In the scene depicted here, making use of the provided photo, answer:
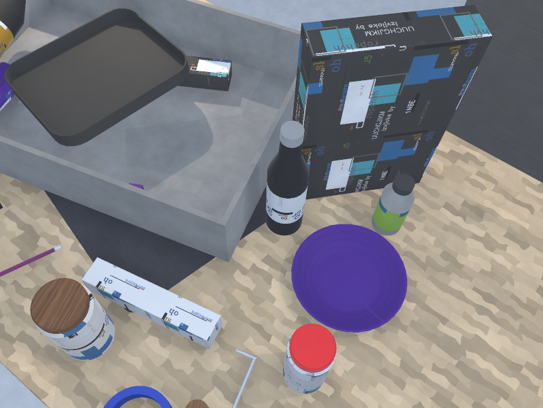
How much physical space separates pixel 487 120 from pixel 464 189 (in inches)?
43.95

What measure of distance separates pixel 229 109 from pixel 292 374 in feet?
1.667

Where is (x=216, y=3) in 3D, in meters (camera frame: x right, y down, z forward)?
(-0.261, -0.954, 2.454)

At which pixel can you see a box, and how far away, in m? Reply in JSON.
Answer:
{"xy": [153, 302], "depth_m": 0.720}

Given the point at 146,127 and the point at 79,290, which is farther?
the point at 146,127

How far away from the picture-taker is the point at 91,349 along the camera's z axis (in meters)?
0.683

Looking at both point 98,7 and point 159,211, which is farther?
point 98,7

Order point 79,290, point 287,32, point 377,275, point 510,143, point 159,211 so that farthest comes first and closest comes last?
point 510,143, point 287,32, point 377,275, point 159,211, point 79,290

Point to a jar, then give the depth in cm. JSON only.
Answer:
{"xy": [72, 319], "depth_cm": 61.0}

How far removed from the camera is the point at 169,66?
0.922m

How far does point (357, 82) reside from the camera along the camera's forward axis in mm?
635

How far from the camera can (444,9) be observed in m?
0.630

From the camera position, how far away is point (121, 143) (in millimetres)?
909

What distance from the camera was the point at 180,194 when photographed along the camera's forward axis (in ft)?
2.818

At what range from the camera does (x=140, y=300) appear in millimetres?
721

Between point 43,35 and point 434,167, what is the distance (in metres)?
0.807

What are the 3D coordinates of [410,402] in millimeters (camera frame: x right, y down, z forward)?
(191, 271, 703)

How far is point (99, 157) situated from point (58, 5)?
0.411m

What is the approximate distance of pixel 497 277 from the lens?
31.52 inches
